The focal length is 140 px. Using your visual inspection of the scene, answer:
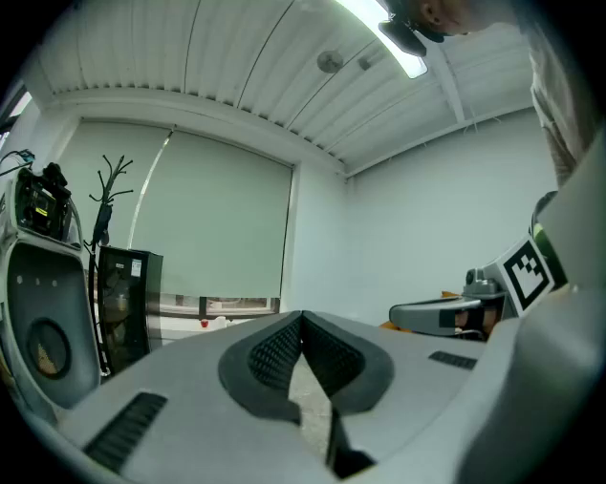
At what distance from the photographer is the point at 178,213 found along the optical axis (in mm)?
1185

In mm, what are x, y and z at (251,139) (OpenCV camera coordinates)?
(-656, -1322, 1574)

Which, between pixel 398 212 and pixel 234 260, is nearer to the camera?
pixel 234 260

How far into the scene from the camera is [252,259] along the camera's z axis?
159.7 cm

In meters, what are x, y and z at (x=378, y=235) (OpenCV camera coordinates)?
(1.071, -0.095, 1.896)

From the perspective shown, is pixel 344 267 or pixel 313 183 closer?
pixel 313 183

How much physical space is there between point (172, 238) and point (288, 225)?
132.8cm

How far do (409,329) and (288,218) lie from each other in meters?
1.841

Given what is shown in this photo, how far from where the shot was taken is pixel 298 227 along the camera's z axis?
5.731ft

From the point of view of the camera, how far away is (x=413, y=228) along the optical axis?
1.518 m

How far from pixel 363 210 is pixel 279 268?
153.8 centimetres

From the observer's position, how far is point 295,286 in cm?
164.1

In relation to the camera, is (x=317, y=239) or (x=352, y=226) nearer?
(x=317, y=239)

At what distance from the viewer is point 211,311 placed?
1.424 metres

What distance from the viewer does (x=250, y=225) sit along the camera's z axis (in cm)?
161.9

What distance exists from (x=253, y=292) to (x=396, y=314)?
164.6 cm

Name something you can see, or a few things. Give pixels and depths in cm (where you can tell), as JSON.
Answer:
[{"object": "large pale green roller blind", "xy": [217, 219], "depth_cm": 141.3}, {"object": "bare black coat stand", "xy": [111, 188]}, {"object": "black glass-fronted cabinet", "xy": [125, 294]}]

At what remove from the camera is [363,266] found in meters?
2.023
